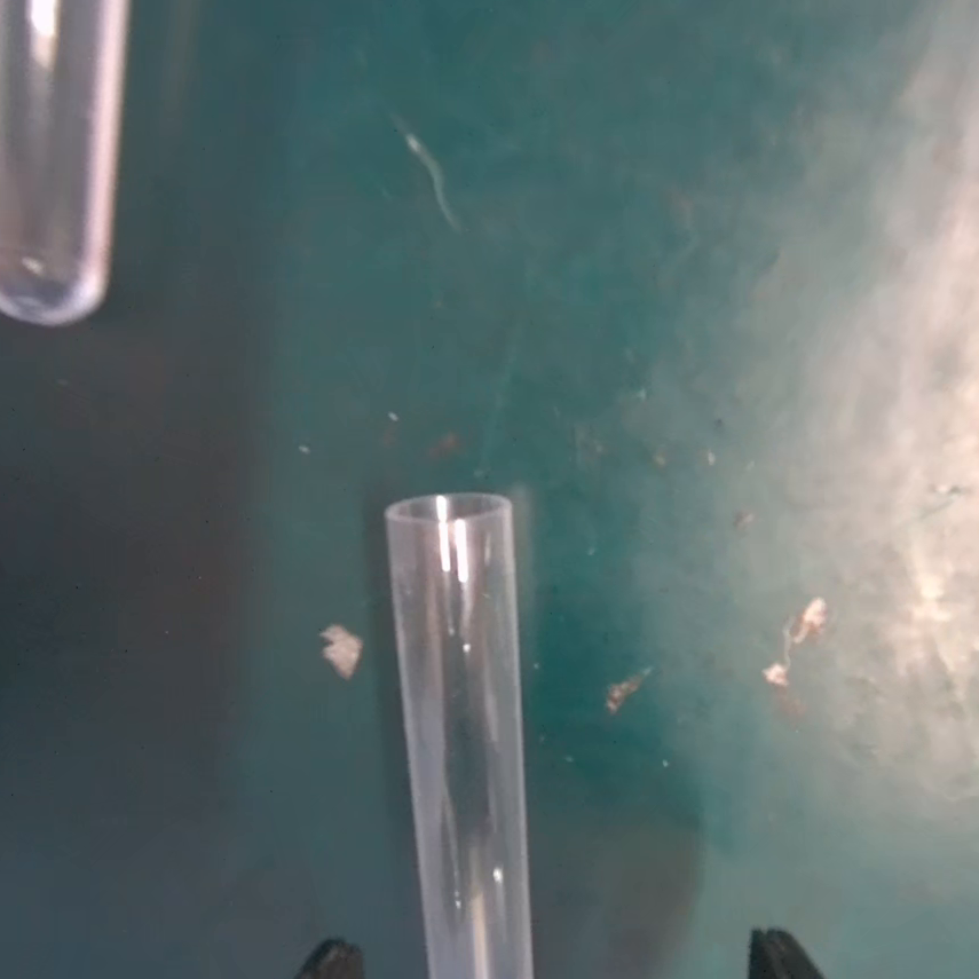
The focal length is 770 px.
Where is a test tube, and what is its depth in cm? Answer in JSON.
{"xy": [448, 535], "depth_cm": 9.9}
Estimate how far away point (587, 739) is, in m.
0.107
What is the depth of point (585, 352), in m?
0.095
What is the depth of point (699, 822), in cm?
10.9
